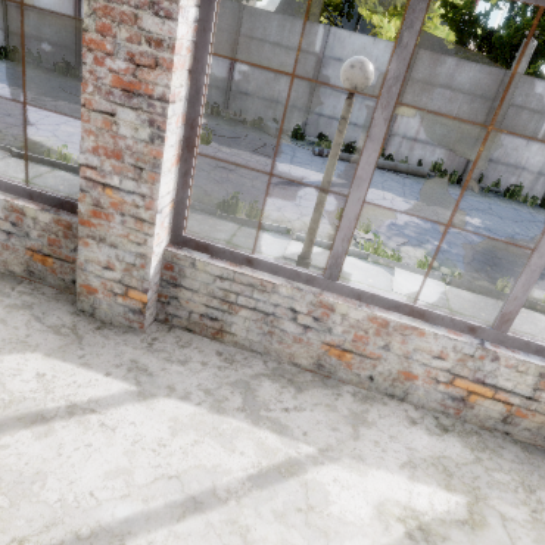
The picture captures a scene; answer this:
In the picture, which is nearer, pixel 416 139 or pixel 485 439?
pixel 485 439

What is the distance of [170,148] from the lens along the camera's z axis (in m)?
3.20

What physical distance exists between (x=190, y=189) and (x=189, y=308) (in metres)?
0.97

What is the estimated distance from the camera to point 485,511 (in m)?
3.02

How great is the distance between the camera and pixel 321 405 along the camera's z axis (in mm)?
3544

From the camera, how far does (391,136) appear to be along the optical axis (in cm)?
1689

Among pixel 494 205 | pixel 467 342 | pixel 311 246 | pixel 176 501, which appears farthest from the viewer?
pixel 494 205

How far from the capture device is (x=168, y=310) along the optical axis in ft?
12.8

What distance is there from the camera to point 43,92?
1489cm

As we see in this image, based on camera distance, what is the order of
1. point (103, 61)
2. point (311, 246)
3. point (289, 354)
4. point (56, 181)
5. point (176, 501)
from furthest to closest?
point (56, 181) → point (311, 246) → point (289, 354) → point (103, 61) → point (176, 501)

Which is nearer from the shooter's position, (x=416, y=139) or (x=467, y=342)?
(x=467, y=342)

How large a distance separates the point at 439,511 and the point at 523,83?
53.0ft

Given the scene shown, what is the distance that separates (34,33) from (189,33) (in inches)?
748

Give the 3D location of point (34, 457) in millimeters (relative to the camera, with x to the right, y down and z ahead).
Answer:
(-1347, 1047, 2667)

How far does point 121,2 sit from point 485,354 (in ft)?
11.0

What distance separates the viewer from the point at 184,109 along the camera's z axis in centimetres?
325

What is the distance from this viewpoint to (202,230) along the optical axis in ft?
28.2

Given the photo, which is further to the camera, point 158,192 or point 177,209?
point 177,209

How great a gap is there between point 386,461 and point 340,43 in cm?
1573

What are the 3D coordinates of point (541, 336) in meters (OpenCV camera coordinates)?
(4.51, 1.07, 7.90)

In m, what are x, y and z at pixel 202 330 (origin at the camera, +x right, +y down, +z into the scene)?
(-0.58, 0.48, 3.92)

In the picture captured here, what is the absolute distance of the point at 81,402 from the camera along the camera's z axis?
121 inches

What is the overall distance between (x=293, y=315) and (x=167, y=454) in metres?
1.37
